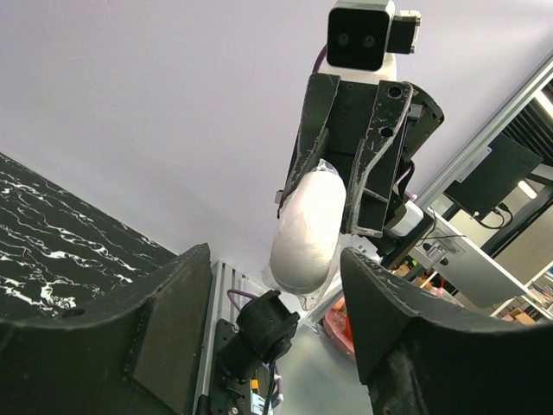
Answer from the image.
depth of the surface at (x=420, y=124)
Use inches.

It's about 11.6 in away.

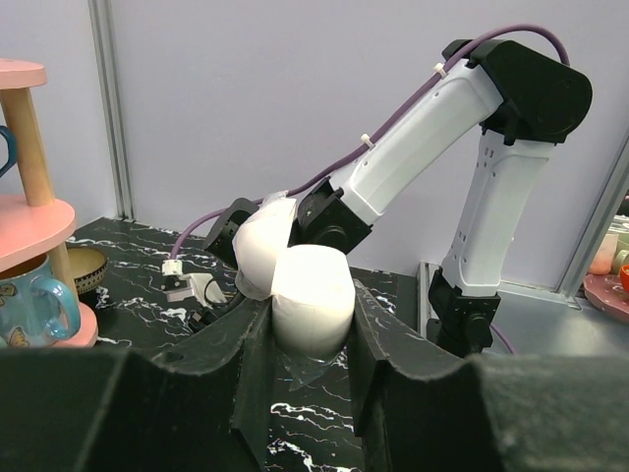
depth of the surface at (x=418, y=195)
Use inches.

It's about 31.5 in away.

